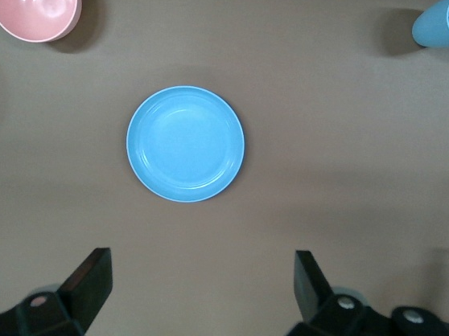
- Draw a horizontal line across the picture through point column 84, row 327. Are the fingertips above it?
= yes
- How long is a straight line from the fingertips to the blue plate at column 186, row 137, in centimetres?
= 38.7
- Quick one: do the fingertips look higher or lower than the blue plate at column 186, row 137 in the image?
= lower
